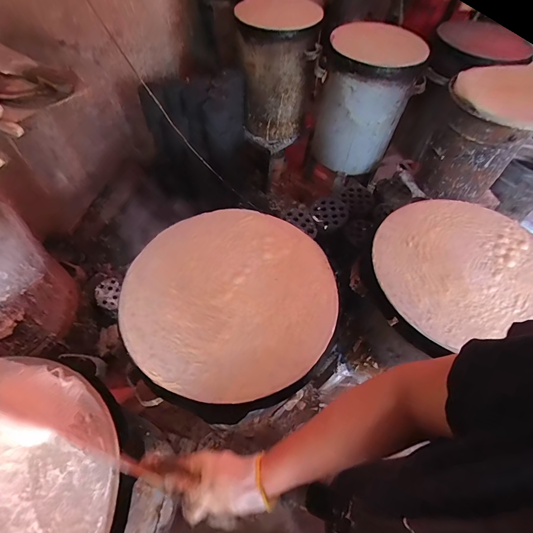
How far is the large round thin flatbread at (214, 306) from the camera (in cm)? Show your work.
Edge pixels: (117, 307), (338, 306)
Real size: about 39.6 cm
Size in pixels = sqrt((338 - 117)^2 + (307 - 306)^2) = 221 px
Focal length: about 320 px
Distance = focal length * real size / size in pixels = 320 * 39.6 / 221 = 57.3 cm
